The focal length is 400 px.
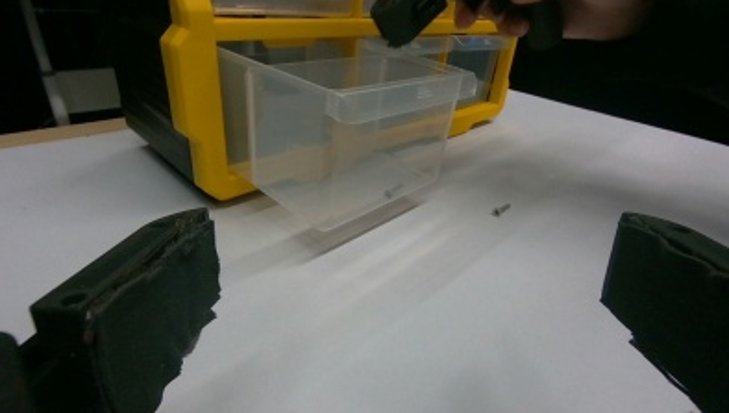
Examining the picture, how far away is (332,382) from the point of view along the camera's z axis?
170 mm

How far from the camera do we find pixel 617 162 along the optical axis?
0.43 m

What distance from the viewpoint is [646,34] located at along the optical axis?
0.872ft

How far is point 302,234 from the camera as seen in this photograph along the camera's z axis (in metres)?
0.26

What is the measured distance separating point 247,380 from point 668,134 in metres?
0.62

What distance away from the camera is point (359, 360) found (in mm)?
181

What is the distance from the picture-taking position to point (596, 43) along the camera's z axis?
0.29 metres

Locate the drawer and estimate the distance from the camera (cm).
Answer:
(350, 128), 20.4 cm

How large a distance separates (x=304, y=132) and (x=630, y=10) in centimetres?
22.5

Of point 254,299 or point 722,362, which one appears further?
point 254,299

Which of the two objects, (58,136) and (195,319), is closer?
(195,319)

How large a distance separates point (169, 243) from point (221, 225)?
0.19m

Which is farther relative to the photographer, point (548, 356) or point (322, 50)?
point (322, 50)

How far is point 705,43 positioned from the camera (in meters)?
0.25

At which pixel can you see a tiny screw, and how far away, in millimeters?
[502, 210], 311 millimeters

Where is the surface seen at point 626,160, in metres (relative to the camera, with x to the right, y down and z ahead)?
(0.287, -0.051, 0.433)

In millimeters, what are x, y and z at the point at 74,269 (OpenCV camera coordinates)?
(-154, 34, 215)

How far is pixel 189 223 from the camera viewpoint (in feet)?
0.28

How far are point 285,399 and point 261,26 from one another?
0.21m
